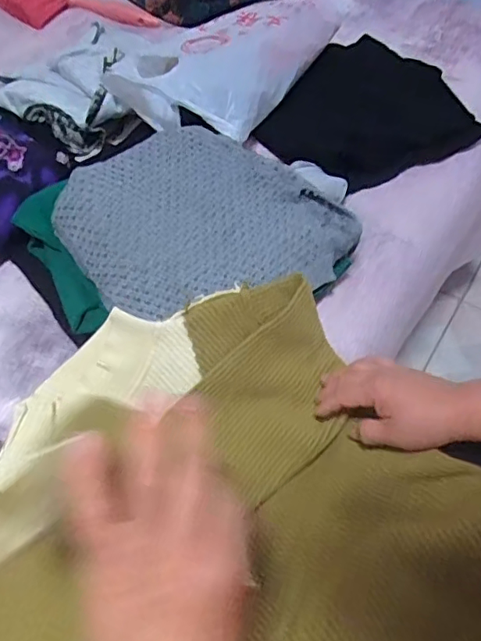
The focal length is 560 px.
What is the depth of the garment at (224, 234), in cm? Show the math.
Edge pixels: (75, 261), (353, 213)
True size ≈ 31.4 cm
Size in the image = √((353 − 75)² + (261 − 213)²) = 282 px
Distance from the camera = focal length × true size ÷ size in the image = 560 × 31.4 ÷ 282 = 62.4 cm
